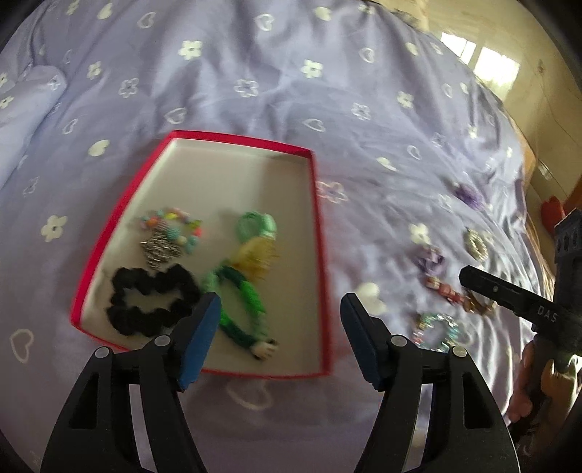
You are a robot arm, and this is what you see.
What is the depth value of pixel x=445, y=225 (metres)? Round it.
0.30
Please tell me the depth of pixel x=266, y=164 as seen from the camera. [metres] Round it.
0.31
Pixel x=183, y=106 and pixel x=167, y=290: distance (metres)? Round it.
0.31
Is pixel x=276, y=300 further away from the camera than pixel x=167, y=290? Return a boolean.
True
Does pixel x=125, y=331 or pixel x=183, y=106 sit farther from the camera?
pixel x=183, y=106
